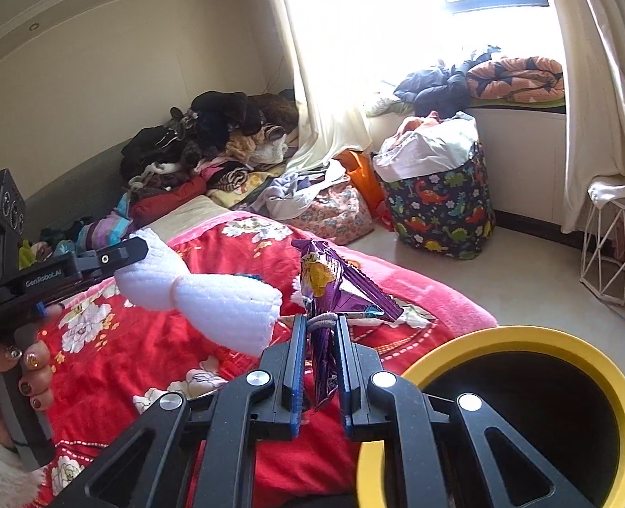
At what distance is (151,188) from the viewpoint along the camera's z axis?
4.863 feet

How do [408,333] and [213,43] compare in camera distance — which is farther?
[213,43]

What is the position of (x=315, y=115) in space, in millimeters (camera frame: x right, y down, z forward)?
(13, -885, 1652)

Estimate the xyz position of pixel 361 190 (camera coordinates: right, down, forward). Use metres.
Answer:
(0.294, -0.380, 1.651)

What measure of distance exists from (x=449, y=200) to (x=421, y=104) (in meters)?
0.61

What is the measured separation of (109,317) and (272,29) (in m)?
2.65

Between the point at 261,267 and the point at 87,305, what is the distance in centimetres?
52.7

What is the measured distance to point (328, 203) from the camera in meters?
1.48

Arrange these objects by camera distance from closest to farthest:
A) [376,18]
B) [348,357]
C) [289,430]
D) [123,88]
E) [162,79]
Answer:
[289,430] → [348,357] → [376,18] → [123,88] → [162,79]

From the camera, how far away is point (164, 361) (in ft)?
1.11

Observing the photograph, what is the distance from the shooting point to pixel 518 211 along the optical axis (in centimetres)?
115.7

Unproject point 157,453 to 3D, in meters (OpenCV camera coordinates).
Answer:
(-0.036, 0.046, 0.045)

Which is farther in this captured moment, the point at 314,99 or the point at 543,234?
the point at 314,99

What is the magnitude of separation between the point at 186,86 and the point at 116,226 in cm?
162.7

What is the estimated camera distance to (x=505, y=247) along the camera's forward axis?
3.741ft

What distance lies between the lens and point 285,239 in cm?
58.7

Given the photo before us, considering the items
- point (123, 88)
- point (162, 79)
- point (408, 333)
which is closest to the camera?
point (408, 333)

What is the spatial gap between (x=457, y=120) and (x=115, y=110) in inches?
99.73

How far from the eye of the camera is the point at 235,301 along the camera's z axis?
153 millimetres

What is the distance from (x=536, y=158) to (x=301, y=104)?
156.6 centimetres

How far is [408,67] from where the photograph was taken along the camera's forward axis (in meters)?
1.52

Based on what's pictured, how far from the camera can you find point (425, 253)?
1304mm

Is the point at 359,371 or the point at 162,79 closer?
the point at 359,371
